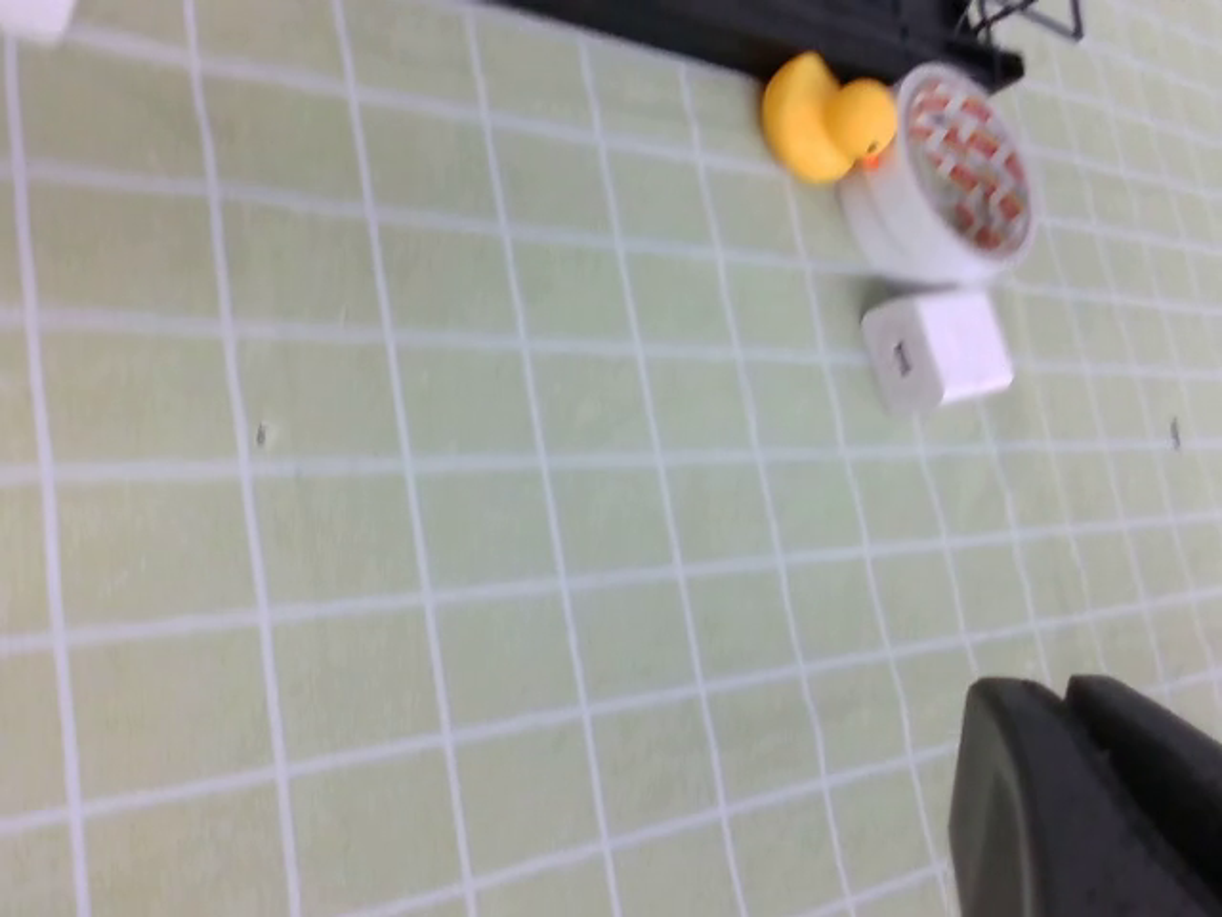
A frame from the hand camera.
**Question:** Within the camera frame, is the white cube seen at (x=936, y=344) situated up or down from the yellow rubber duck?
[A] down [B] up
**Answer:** A

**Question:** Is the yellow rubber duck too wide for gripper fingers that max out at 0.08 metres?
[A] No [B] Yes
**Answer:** A

